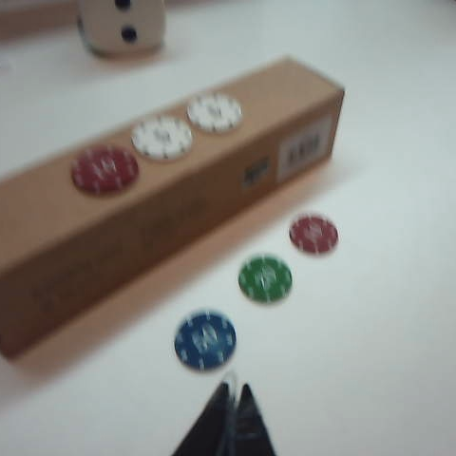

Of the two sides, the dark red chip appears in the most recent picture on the left.
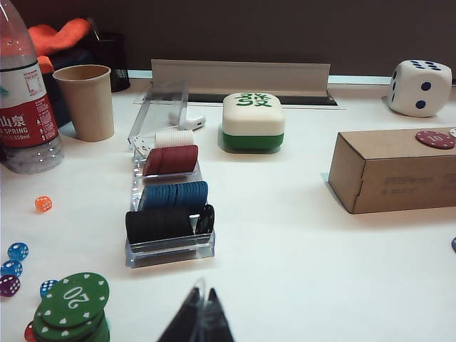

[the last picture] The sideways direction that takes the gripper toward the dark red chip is right.
